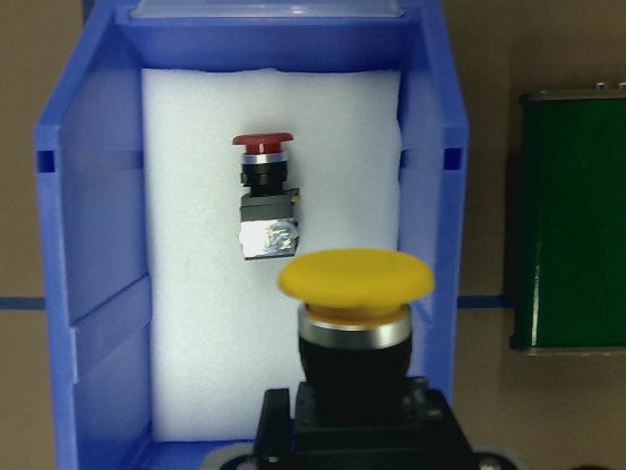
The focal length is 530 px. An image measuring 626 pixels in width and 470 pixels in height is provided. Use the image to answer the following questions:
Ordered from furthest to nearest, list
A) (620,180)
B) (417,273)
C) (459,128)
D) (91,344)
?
(620,180) > (91,344) > (459,128) > (417,273)

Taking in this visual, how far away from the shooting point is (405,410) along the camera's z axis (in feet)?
0.448

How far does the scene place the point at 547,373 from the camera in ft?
1.369

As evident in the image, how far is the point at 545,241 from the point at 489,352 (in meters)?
0.120

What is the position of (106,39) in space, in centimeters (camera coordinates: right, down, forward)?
(-11.6, -11.0, 29.8)

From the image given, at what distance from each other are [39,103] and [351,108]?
227 mm

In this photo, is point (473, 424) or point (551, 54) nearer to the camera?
point (551, 54)

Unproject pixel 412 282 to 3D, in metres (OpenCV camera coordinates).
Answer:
(0.027, 0.013, 0.145)

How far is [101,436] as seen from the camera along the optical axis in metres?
0.309

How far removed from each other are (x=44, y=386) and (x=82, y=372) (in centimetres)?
17.9

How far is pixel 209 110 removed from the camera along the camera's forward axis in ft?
1.146

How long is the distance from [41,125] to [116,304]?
114 millimetres

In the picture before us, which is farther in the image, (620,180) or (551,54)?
(551,54)

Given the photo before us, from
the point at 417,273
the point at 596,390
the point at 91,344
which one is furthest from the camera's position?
the point at 596,390

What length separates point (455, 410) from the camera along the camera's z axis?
425 millimetres

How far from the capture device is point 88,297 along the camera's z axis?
28.9 cm

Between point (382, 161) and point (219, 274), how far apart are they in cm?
13.6

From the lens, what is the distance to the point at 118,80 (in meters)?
0.314

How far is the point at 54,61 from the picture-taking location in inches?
14.93

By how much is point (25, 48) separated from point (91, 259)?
0.191 m

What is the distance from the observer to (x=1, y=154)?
392 mm

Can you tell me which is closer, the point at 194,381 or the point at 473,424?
the point at 194,381

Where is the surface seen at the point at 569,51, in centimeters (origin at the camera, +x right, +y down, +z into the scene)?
(18.5, -13.2, 37.4)
